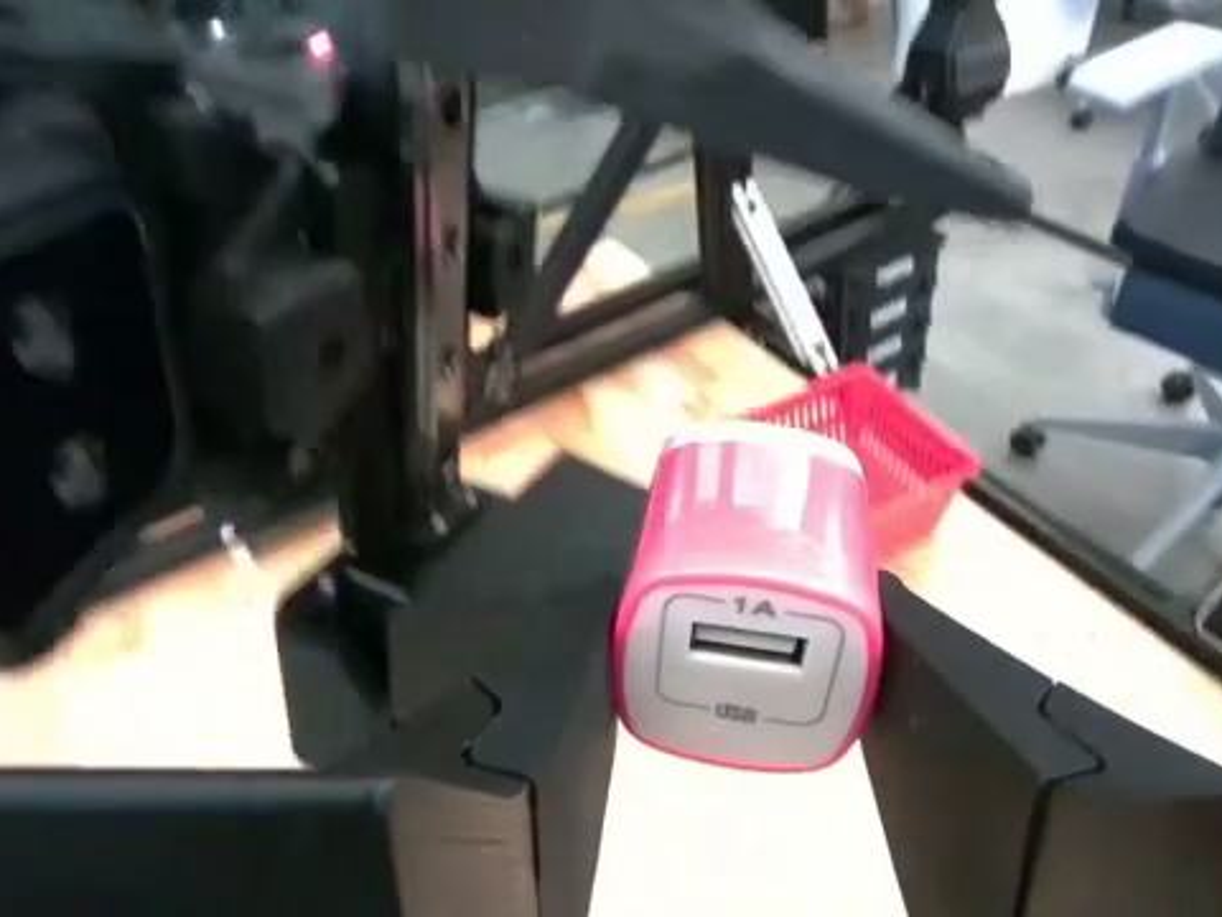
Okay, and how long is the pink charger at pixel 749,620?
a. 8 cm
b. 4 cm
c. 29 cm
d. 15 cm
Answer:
b
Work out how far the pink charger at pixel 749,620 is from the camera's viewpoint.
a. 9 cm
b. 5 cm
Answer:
a
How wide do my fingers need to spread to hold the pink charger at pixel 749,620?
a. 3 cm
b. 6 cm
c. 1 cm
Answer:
a
